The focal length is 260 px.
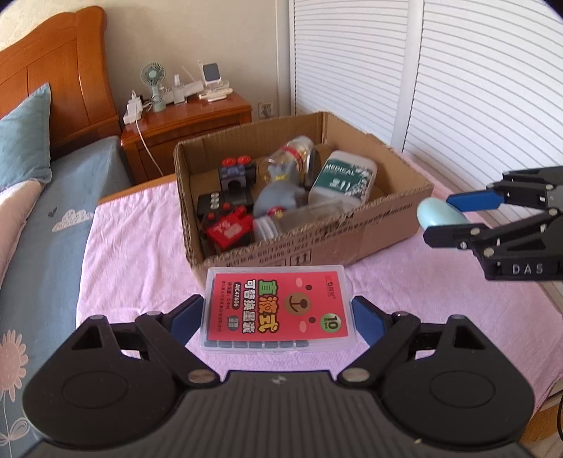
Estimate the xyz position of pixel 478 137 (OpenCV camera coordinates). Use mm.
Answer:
(431, -213, 411)

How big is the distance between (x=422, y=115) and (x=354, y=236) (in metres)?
0.522

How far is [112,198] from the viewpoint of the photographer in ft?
1.253

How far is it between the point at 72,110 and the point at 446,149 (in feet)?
4.072

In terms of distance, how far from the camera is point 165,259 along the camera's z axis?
287mm

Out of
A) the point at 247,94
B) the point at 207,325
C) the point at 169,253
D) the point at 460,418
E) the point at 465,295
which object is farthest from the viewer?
the point at 247,94

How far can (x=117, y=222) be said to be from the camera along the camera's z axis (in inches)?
13.31

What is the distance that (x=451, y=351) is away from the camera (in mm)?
62

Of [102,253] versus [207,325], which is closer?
[207,325]

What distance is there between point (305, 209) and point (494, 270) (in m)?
0.174

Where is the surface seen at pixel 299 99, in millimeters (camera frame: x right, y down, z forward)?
(108, -680, 1174)

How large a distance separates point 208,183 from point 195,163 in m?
0.043

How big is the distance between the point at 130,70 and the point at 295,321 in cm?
121.5

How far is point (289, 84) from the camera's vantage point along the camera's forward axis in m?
1.188

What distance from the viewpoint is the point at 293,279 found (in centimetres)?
15.2

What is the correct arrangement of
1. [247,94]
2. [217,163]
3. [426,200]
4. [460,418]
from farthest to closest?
[247,94]
[217,163]
[426,200]
[460,418]

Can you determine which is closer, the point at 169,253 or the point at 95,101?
the point at 169,253

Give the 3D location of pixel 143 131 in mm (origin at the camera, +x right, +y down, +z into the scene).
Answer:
(-452, -349, 744)

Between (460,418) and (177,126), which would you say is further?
(177,126)

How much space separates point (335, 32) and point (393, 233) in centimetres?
87.2

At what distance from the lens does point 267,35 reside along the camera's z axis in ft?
3.227

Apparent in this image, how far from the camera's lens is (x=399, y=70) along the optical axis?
56.3 centimetres

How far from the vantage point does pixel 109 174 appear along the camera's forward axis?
63.6cm
